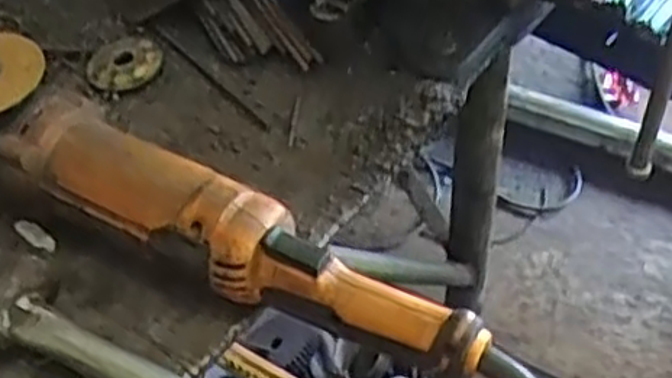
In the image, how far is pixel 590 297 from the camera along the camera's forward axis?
1.571m

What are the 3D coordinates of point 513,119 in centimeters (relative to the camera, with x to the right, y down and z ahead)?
(33.7, -13.2, 177.3)

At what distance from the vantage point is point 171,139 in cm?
64.6

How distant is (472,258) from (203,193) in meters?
0.585

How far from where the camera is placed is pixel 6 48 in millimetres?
576

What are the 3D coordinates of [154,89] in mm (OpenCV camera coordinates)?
(-133, -73, 675)

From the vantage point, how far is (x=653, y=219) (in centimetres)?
166.6

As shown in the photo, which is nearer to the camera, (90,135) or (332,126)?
(90,135)

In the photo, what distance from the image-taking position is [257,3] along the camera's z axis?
0.699m

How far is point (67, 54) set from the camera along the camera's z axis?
697 millimetres

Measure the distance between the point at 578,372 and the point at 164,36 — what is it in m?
1.009

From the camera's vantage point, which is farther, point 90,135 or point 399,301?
point 90,135

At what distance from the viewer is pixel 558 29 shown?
1.441 metres

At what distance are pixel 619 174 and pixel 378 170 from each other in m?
1.265

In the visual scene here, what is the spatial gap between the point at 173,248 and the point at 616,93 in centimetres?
149.2

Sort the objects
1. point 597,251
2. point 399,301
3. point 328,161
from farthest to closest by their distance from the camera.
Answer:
1. point 597,251
2. point 328,161
3. point 399,301

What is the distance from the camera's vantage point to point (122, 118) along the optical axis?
0.664 meters

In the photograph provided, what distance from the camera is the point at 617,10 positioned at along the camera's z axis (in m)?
1.384

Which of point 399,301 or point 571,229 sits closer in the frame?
point 399,301

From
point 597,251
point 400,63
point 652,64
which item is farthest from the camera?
point 597,251

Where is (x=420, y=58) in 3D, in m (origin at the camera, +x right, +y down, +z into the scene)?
(0.059, -0.090, 0.646)

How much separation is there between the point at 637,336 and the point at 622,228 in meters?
0.219

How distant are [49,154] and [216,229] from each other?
11.8 cm
